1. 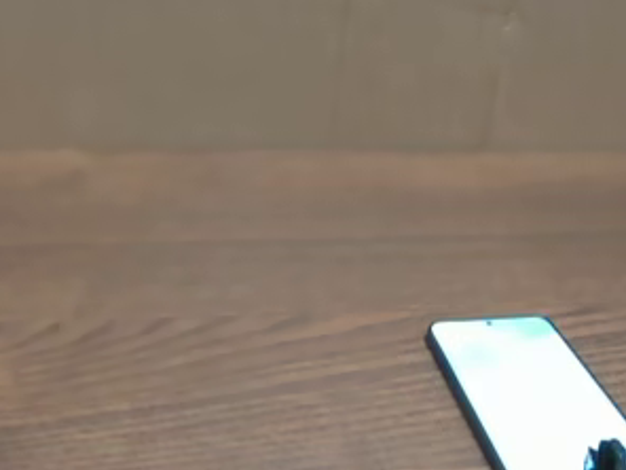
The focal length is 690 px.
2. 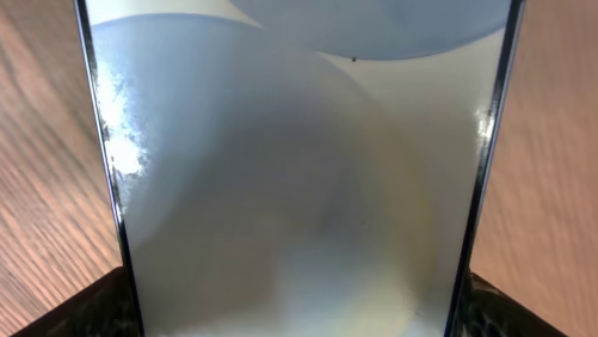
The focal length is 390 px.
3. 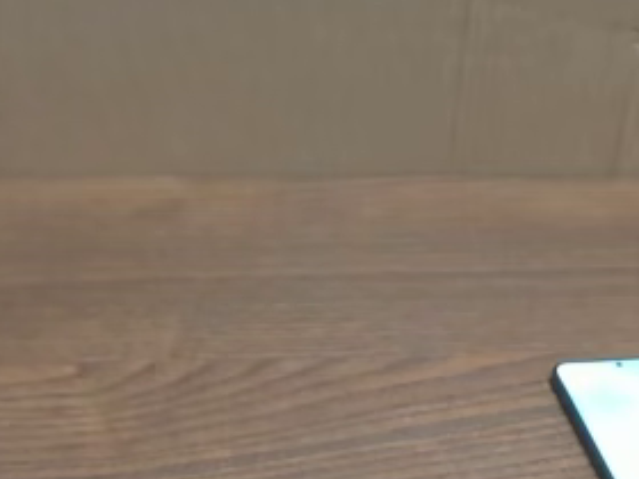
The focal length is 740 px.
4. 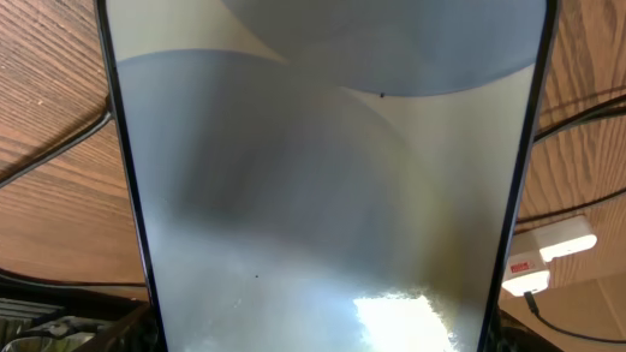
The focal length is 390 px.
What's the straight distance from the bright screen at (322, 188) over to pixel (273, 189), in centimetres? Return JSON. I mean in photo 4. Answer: {"value_cm": 0.9}
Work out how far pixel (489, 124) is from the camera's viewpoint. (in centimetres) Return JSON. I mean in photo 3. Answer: {"value_cm": 61.9}
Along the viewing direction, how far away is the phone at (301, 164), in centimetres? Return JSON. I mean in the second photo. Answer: {"value_cm": 7.5}
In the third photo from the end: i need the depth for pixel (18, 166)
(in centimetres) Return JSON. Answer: {"value_cm": 15.8}
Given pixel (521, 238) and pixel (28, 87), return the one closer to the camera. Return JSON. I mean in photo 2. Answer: {"value": "pixel (28, 87)"}
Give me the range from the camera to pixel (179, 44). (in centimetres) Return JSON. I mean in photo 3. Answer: {"value_cm": 58.4}
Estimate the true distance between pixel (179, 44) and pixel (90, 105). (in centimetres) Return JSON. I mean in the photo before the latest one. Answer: {"value_cm": 8.7}
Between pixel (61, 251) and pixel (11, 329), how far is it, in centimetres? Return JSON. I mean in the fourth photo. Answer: {"value_cm": 15.4}
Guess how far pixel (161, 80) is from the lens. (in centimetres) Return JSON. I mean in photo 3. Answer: {"value_cm": 59.6}
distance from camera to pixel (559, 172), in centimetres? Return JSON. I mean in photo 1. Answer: {"value_cm": 62.6}
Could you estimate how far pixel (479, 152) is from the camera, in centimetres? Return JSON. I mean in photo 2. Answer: {"value_cm": 7.1}
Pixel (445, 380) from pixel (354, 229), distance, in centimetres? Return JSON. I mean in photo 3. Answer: {"value_cm": 18.0}
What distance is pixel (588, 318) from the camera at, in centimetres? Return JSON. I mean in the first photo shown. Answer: {"value_cm": 43.3}
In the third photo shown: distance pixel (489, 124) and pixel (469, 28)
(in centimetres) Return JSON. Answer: {"value_cm": 8.2}
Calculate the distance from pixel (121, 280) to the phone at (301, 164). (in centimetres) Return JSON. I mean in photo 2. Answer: {"value_cm": 4.8}
